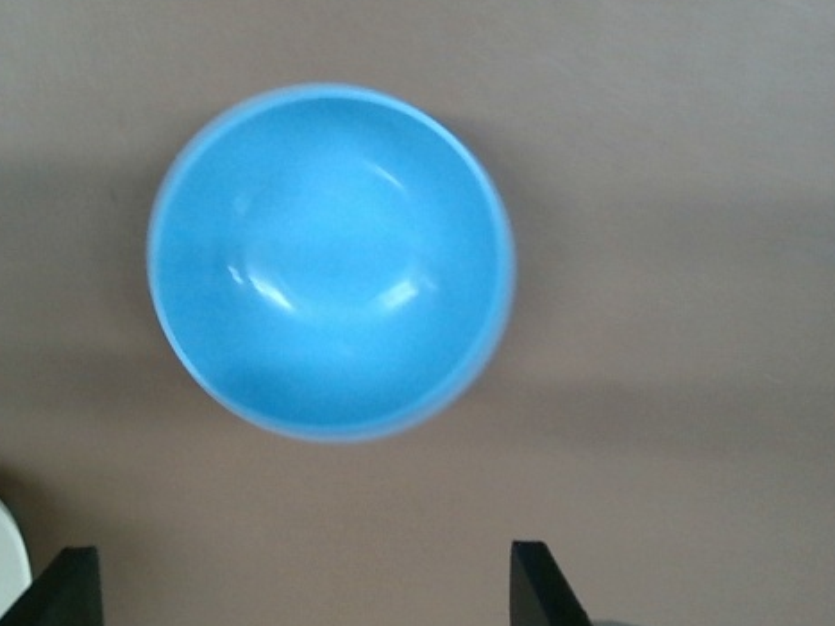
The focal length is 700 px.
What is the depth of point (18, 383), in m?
0.328
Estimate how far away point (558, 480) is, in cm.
34.1
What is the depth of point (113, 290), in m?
0.317
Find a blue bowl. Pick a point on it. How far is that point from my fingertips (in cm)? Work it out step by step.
Where the fingertips would meet: pixel (308, 557), depth ≈ 16.4 cm
Blue bowl: pixel (333, 247), depth ≈ 30.2 cm
Forward = object depth - fingertip depth = 30.2 - 16.4 = 13.8 cm
Right of the fingertips ≈ 0.2 cm
Down from the fingertips ≈ -8.3 cm
Total distance = sqrt(forward^2 + right^2 + down^2) = sqrt(13.8^2 + 0.2^2 + (-8.3)^2) = 16.1 cm
